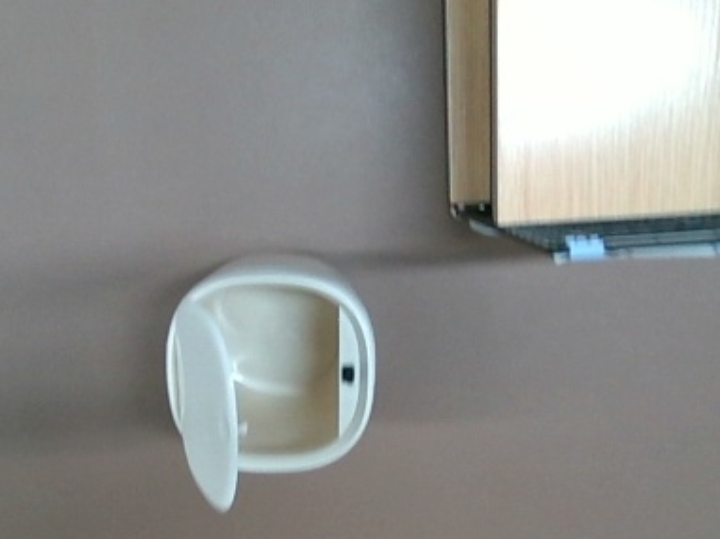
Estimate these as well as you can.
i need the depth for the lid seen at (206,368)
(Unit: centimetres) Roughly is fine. 46 cm.
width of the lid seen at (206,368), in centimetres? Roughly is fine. 4 cm.
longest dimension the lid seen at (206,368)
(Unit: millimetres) 126 mm.
